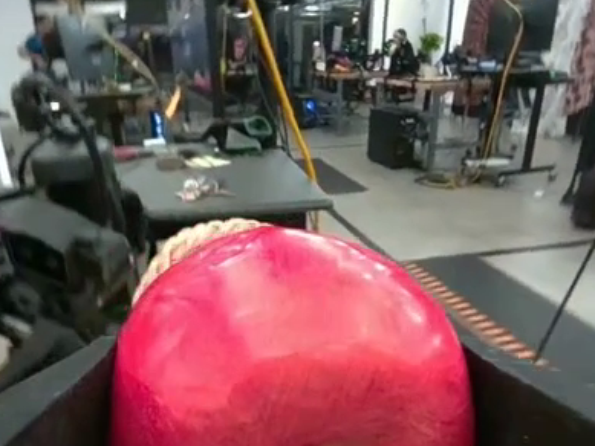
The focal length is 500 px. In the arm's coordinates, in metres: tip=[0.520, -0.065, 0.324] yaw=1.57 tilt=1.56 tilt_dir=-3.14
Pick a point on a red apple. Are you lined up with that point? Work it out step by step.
Red apple: pixel (291, 364)
Spot straight below the gripper: (293, 353)
Error right in the image ≈ -0.002 m
Error up in the image ≈ -0.026 m
Image right, in the arm's axes = (cos(yaw), sin(yaw)) = (cos(1.57), sin(1.57)) = (0.001, 1.000)
Image up, in the arm's axes = (-sin(yaw), cos(yaw)) = (-1.000, 0.001)
Move = error right × image right + error up × image up = -0.002 × (0.001, 1.000) + (-0.026) × (-1.000, 0.001) = (0.026, -0.002) m
Goal = tip + move = (0.520, -0.065) + (0.026, -0.002) = (0.546, -0.067) m
Distance to move = √(0.026² + (-0.002)²) = 0.026 m
Lined up (within 0.02 m)? 0.026 ≥ 0.02, so no
